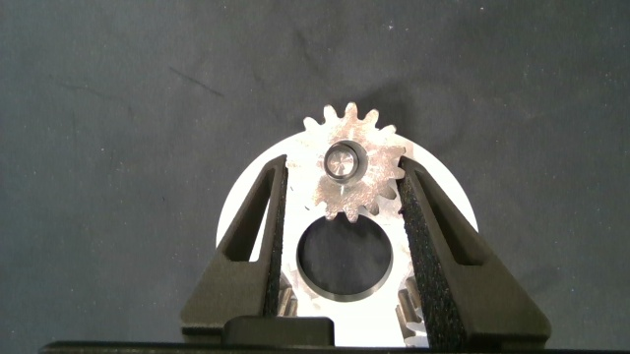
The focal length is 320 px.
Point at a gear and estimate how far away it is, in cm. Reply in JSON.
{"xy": [345, 163], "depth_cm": 11.2}
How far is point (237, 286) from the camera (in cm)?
7.0
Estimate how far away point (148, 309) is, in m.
0.189
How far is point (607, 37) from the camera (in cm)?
15.1
